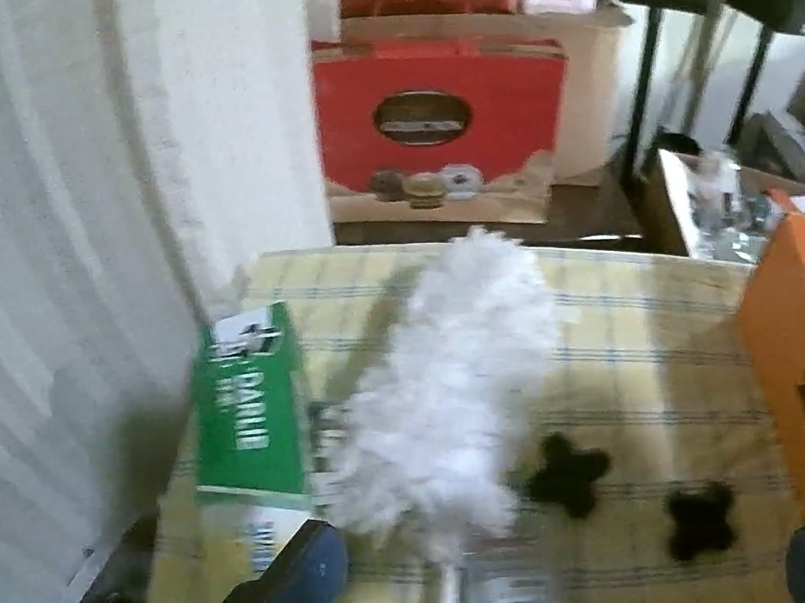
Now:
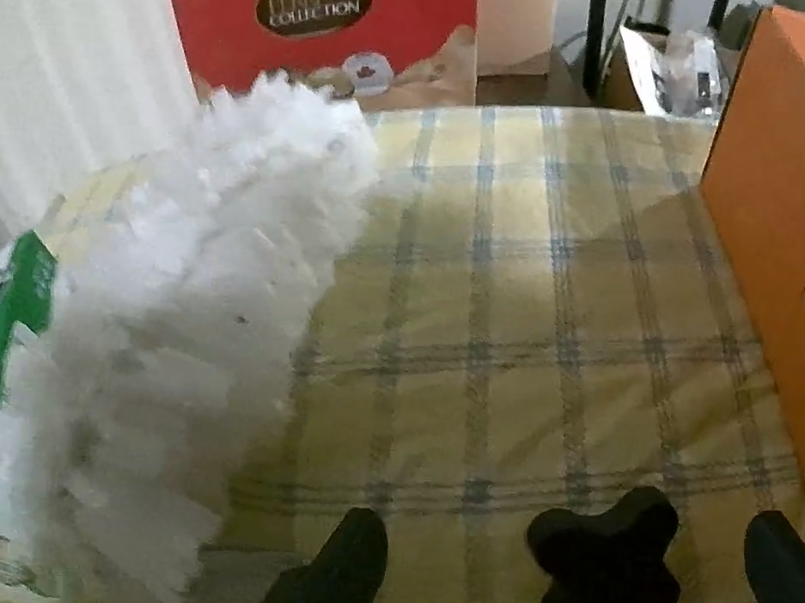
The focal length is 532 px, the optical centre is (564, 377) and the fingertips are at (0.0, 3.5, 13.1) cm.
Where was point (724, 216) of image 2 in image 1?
[750, 338]
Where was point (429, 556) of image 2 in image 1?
[607, 520]
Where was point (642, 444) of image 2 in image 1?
[708, 466]
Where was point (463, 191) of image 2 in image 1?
[594, 314]
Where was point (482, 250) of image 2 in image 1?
[612, 355]
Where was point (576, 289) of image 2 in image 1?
[667, 382]
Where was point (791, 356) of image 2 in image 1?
[788, 420]
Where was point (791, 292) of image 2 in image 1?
[788, 386]
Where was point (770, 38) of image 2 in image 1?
[785, 242]
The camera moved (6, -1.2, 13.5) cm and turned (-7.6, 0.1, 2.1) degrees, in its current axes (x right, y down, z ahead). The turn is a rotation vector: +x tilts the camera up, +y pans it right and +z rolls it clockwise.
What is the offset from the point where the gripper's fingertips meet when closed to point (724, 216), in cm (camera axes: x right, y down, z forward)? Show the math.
In image 1: (750, 338)
Lens distortion: too large to triangulate
Depth ≈ 20.5 cm
Right of the camera ≈ 6.6 cm
Down from the camera ≈ -6.6 cm
From the fingertips = (right, down, depth) - fingertips = (6.6, -6.6, 20.5) - (0.0, 3.5, 13.1) = (6.6, -10.1, 7.4) cm
Between the fingers? no
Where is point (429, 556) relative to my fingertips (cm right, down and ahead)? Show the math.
In image 1: (607, 520)
Lens distortion: too large to triangulate
Depth ≈ 13.6 cm
Right of the camera ≈ -3.7 cm
Down from the camera ≈ 4.9 cm
From the fingertips = (right, down, depth) - fingertips = (-3.7, 4.9, 13.6) - (0.0, 3.5, 13.1) = (-3.7, 1.4, 0.5) cm
Between the fingers? maybe
